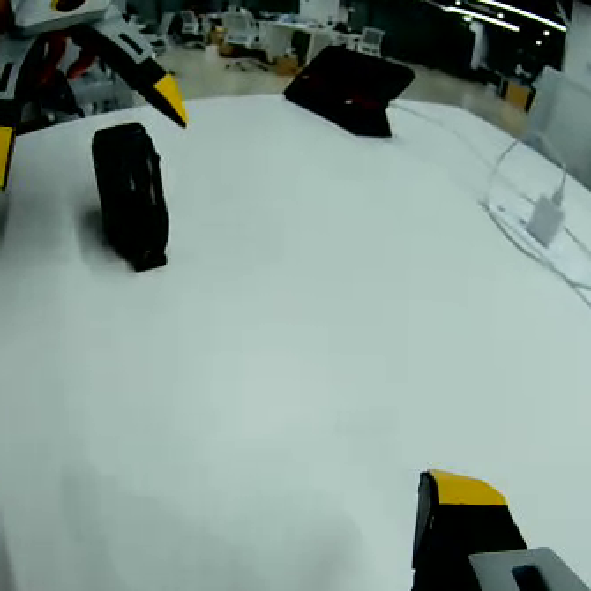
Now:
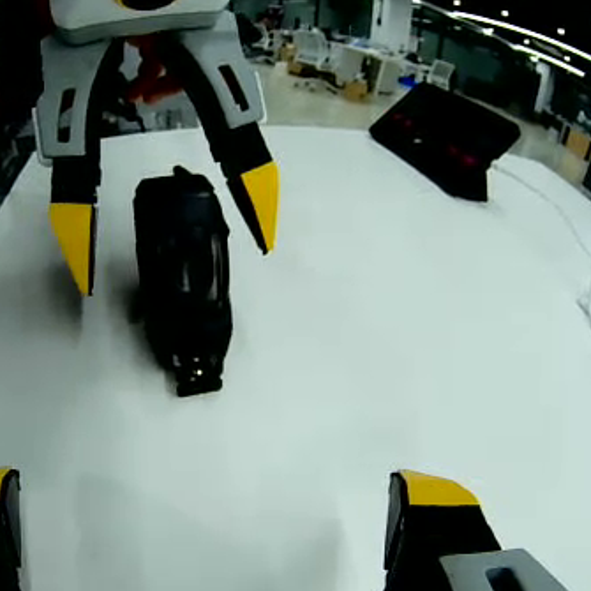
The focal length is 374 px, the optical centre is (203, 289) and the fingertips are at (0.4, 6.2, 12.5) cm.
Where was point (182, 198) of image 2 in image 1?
[124, 137]
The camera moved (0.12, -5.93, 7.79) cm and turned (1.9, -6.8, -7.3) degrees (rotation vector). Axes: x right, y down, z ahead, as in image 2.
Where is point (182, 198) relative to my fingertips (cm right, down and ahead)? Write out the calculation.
Match in image 1: (124, 137)
Lens distortion: too large to triangulate
Depth ≈ 17.5 cm
Right of the camera = (x - centre x) * depth / focal length = (182 - 203) * 17.5 / 374 = -1.0 cm
Down from the camera = (y - centre y) * depth / focal length = (198 - 289) * 17.5 / 374 = -4.3 cm
Offset = (right, down, depth) - fingertips = (-1.0, -4.3, 17.5) - (0.4, 6.2, 12.5) = (-1.4, -10.5, 5.0) cm
If I closed now, would that point be between the fingertips? no
